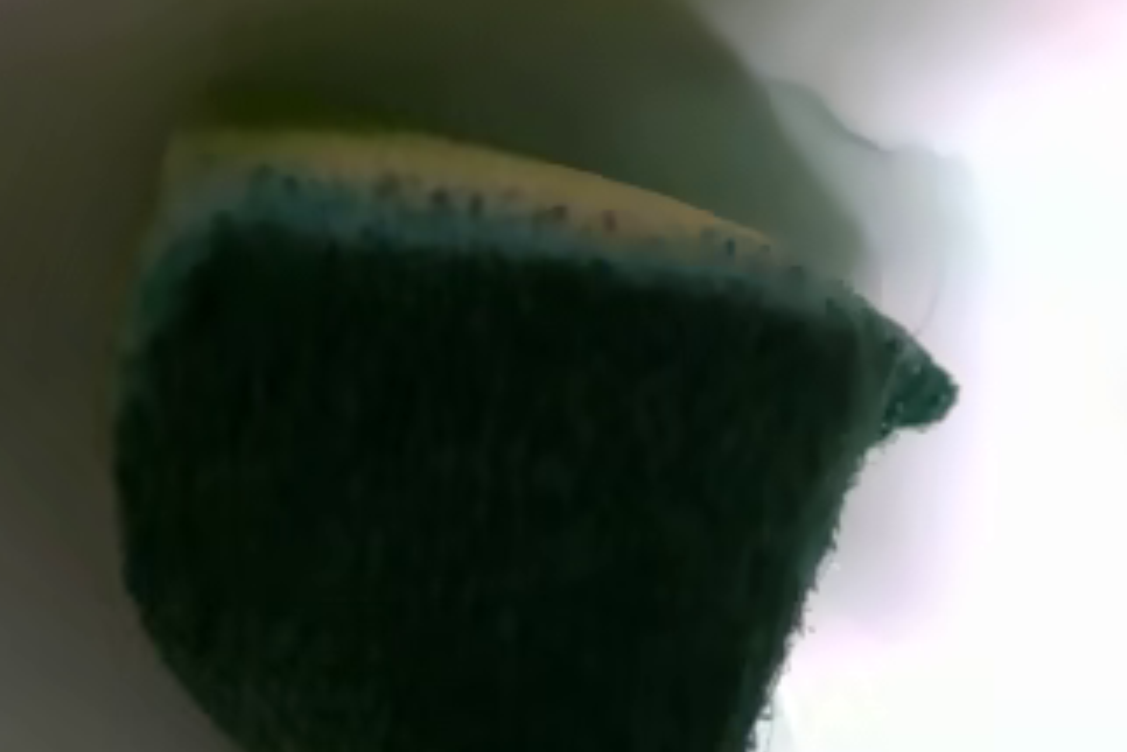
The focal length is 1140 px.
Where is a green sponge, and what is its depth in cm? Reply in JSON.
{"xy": [512, 410], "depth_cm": 6.7}
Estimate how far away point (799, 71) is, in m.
0.083
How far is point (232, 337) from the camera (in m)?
0.067
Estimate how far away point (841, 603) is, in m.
0.102
